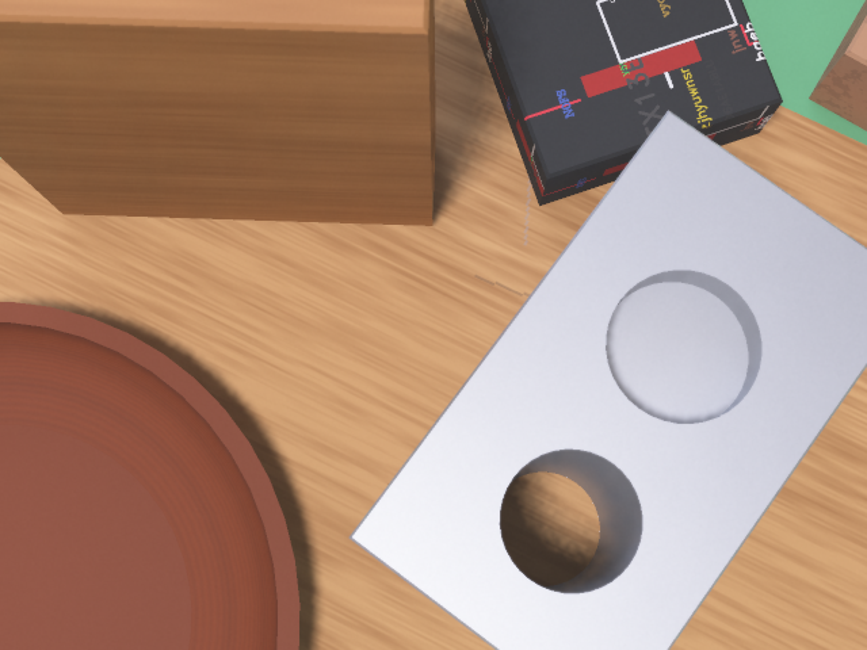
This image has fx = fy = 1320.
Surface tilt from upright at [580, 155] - 89°
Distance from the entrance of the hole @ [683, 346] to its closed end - 1 cm
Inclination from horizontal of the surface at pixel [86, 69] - 90°
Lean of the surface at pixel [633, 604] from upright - 90°
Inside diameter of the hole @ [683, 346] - 3 cm
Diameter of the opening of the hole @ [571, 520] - 3 cm
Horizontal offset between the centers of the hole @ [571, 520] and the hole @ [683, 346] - 4 cm
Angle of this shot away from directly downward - 10°
